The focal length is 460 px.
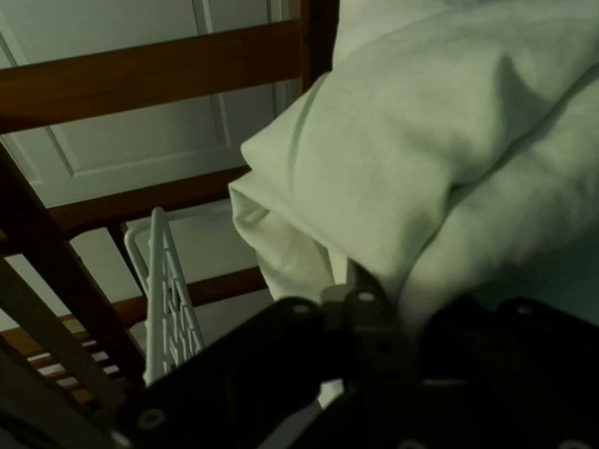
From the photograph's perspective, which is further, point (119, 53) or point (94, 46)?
point (94, 46)

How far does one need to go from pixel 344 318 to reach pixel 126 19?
1153 millimetres

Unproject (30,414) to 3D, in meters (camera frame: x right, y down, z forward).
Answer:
(-0.479, 0.339, 0.809)

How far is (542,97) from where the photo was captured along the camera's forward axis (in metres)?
0.14

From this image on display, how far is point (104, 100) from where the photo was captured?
2.300ft

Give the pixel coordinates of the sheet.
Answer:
[442,150]

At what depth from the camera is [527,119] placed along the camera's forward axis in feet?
0.45

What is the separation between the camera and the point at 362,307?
121 mm

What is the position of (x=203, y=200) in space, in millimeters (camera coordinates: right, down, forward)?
(-205, -51, 978)

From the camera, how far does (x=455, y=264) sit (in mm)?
126

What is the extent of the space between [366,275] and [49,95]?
27.41 inches

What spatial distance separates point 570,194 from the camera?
0.425 ft

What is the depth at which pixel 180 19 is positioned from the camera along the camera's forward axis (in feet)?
3.63

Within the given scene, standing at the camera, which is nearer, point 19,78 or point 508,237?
point 508,237

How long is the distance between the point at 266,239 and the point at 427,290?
0.361 ft

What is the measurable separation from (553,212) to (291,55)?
25.38 inches

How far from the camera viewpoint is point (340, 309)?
12.9 centimetres

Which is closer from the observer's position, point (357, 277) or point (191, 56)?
point (357, 277)
